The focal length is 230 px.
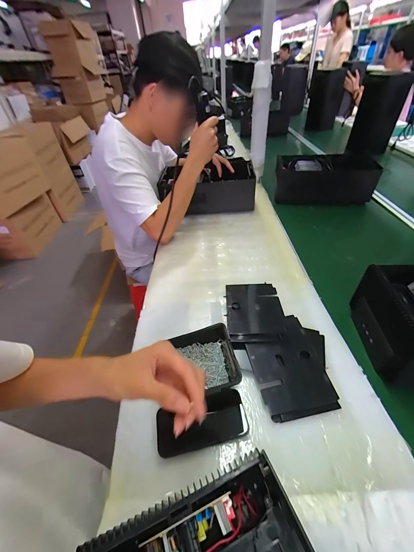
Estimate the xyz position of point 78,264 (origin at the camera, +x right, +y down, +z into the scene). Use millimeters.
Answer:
(-1060, -99, 1916)

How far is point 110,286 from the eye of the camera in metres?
1.75

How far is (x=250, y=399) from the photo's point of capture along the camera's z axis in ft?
1.36

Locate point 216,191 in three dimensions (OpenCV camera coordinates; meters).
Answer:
(0.037, -0.317, 0.869)

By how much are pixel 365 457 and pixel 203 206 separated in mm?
839

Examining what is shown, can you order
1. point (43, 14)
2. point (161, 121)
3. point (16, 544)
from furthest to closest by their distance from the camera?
1. point (43, 14)
2. point (161, 121)
3. point (16, 544)

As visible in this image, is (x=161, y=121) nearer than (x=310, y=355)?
No

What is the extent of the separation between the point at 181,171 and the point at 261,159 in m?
0.54

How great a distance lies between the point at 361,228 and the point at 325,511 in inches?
34.30

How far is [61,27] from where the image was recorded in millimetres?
1637

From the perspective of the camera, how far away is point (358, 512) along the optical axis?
29.8 centimetres

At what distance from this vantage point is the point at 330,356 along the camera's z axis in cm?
45.6

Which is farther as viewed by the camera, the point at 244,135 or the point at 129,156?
the point at 244,135

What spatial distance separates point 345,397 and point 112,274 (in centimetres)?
175.0

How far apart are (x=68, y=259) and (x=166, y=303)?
1.70 metres

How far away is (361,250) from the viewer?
83.2 centimetres

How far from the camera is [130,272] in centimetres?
106.2

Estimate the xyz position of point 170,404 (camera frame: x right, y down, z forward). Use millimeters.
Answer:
(-38, 135, 245)

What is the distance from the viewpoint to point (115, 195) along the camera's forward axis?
0.74m

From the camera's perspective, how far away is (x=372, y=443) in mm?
348

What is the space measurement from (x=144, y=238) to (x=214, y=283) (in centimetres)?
52.8

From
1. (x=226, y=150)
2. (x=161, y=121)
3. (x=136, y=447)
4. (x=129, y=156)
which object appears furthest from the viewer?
(x=226, y=150)

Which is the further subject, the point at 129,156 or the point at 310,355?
the point at 129,156
